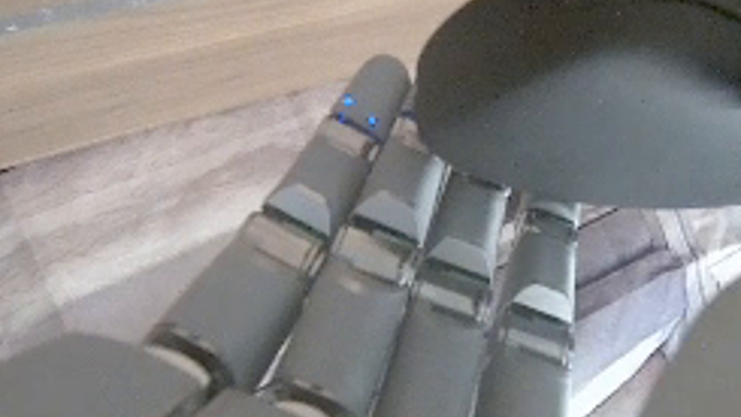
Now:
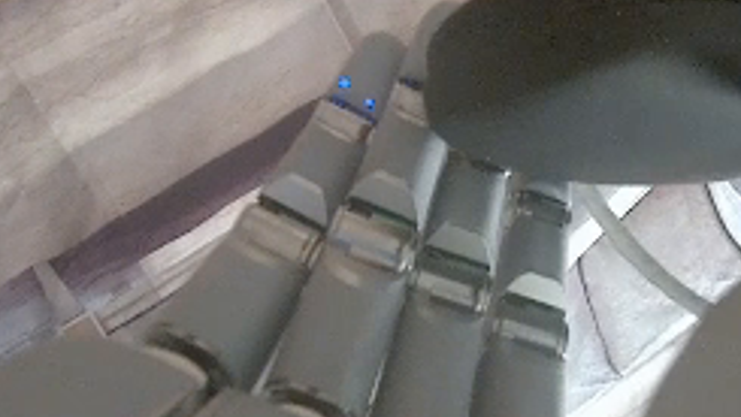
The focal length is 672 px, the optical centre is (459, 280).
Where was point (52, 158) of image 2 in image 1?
[42, 311]
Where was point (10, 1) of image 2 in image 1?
[30, 167]
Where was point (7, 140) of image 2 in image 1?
[2, 290]
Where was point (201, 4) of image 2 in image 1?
[207, 182]
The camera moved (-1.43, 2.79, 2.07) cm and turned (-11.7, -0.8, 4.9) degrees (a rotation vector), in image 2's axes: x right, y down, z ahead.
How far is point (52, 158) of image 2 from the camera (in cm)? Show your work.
Same point in image 1: (42, 311)
Lens distortion: small, but non-square pixels can throw off triangulation
Depth ≈ 51.7 cm
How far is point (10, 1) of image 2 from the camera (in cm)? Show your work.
Same point in image 1: (30, 167)
Lens distortion: small, but non-square pixels can throw off triangulation
Depth ≈ 49.8 cm
